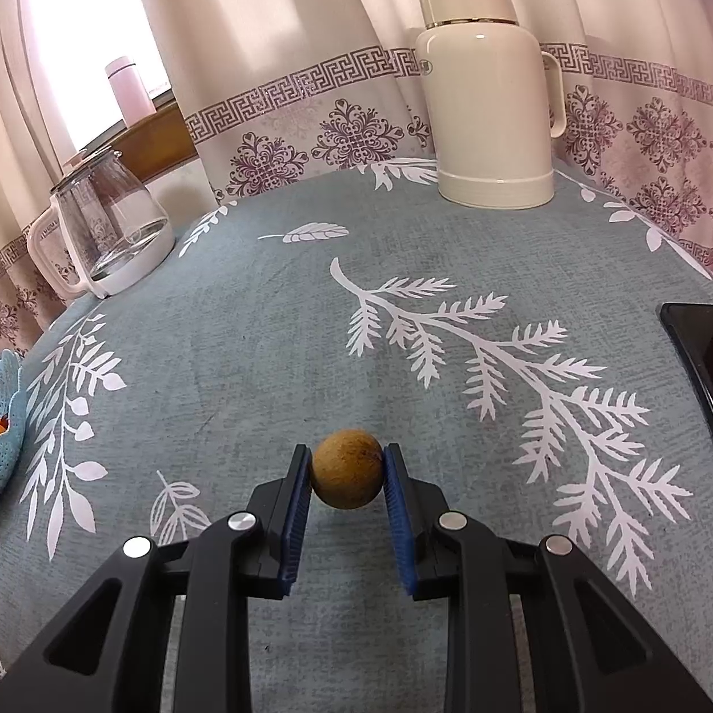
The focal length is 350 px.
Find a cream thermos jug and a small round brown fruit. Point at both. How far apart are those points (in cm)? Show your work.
Cream thermos jug: pixel (491, 103), depth ≈ 21.8 cm
Small round brown fruit: pixel (347, 469), depth ≈ 10.7 cm
Offset in the image plane ≈ 28.2 cm
Depth offset = 21.8 − 10.7 = 11.1 cm
Total distance = √(offset in the image plane² + depth offset²) = √(28.2² + 11.1²) = 30.3 cm
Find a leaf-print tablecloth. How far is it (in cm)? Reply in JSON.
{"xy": [265, 343], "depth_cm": 22.0}
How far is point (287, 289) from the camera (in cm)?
25.6
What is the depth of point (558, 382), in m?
0.14
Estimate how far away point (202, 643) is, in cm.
4.1
